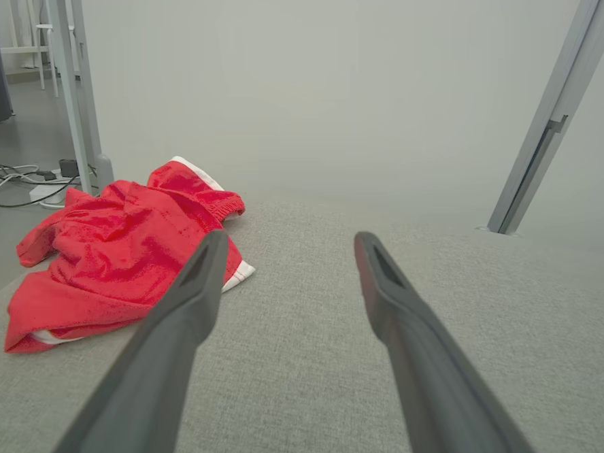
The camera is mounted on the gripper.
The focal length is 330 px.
- the surface at (39, 179) distance from viewpoint: 48 in.
- the surface at (77, 391) distance from viewpoint: 8 in.
- the surface at (81, 366) distance from viewpoint: 9 in.
- the surface at (171, 112) distance from viewpoint: 31 in.
- the surface at (18, 49) distance from viewpoint: 107 in.
- the surface at (141, 298) distance from viewpoint: 10 in.
- the surface at (37, 359) z distance from camera: 9 in.
